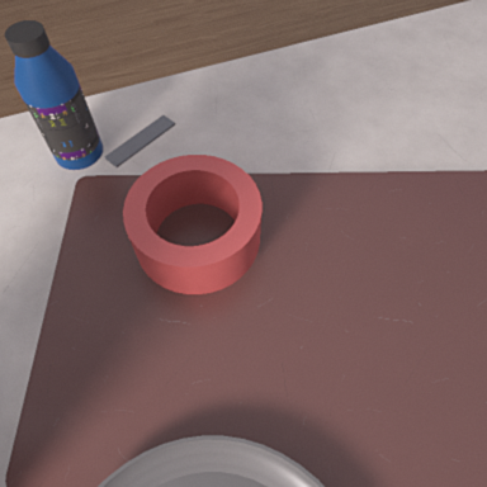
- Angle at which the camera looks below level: 59°
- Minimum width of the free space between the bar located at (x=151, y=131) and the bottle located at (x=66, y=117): 5 millimetres
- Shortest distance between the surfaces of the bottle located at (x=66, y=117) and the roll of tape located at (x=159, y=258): 87 millimetres
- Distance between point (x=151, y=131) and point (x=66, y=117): 98 millimetres
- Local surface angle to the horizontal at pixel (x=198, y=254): 0°
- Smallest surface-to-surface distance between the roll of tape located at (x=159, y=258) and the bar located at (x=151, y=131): 65 millimetres
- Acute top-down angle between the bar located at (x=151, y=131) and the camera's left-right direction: 48°
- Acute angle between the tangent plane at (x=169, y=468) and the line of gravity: 64°
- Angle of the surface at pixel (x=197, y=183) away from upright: 0°
